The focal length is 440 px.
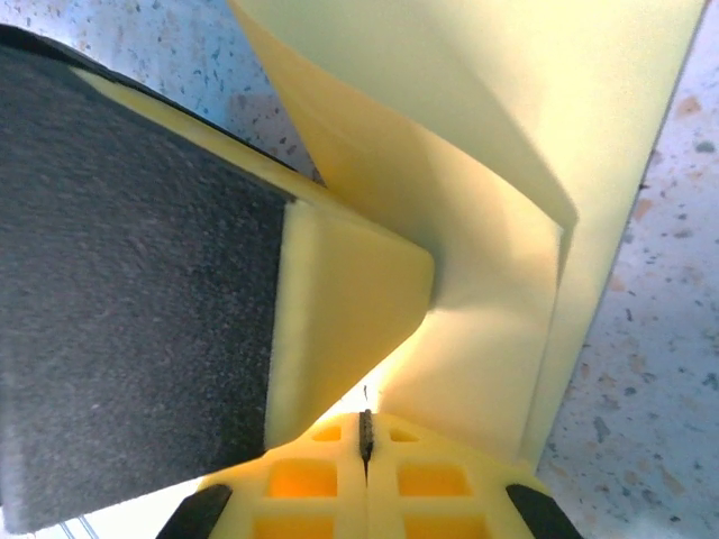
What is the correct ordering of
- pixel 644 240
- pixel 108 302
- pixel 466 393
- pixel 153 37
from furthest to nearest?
pixel 153 37
pixel 466 393
pixel 644 240
pixel 108 302

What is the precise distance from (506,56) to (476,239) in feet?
0.099

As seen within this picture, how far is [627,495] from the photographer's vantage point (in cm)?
7.4

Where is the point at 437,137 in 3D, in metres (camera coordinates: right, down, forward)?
(0.014, -0.025, 0.079)

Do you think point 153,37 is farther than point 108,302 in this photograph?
Yes

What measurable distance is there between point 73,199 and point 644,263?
0.075 m

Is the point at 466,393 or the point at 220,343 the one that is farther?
the point at 466,393

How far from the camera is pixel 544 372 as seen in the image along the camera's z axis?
0.255 feet

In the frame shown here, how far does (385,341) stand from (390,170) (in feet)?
0.112

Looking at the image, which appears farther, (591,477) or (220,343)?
(591,477)

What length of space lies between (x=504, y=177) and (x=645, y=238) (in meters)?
0.023

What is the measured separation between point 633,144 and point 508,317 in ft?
0.110

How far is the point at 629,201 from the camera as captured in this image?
6.6cm

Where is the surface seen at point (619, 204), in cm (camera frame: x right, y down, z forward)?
(3.9, -1.1, 6.6)

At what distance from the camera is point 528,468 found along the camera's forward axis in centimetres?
8.3

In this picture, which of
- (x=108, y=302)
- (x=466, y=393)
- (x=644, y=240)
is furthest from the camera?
(x=466, y=393)

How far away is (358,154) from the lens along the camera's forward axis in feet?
0.295

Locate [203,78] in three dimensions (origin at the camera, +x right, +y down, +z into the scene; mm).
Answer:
(-41, -51, 114)

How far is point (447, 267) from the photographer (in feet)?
0.273

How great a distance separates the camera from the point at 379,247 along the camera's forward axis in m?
0.064

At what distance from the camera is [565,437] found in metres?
0.078

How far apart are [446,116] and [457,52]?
1.0 cm

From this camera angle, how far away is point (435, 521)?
5.8 cm
